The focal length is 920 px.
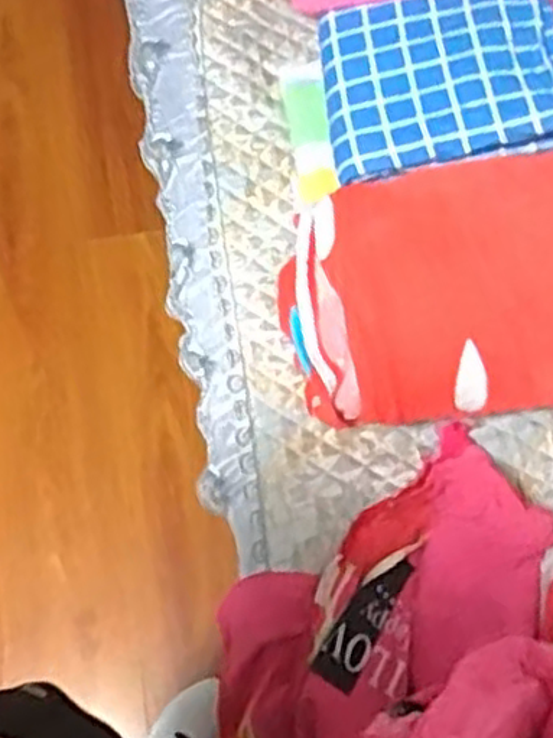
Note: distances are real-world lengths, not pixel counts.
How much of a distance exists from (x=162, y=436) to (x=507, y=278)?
0.68 m

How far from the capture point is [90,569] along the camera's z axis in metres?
1.40

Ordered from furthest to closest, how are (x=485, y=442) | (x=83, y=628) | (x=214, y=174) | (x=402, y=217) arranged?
(x=83, y=628) → (x=214, y=174) → (x=485, y=442) → (x=402, y=217)

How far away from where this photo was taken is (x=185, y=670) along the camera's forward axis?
1.36 metres

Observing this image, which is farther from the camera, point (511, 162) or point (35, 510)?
point (35, 510)

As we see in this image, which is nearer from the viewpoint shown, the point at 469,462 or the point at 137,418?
the point at 469,462

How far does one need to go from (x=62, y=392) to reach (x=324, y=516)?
0.61 m

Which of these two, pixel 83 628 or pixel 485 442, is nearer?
pixel 485 442

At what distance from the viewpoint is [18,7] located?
181.2 cm

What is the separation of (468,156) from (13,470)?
84.7cm

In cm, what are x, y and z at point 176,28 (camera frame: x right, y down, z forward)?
(-13.7, -46.9, 125.0)

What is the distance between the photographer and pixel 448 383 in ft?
3.10

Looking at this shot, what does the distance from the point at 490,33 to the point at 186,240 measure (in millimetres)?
440

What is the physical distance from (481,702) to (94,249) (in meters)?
1.10

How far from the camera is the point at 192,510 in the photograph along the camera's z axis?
4.623 ft

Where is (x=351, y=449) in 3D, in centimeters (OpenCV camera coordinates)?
(8.5, 9.1, 104.4)

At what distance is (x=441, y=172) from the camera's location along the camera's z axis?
963mm

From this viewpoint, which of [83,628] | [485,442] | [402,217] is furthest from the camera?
[83,628]

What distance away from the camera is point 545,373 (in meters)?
0.92

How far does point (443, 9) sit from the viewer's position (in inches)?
41.65

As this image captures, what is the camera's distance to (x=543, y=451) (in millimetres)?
1024

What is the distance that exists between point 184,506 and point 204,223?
46.7cm

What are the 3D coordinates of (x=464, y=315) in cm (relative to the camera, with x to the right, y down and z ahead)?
(18.9, -5.4, 92.5)
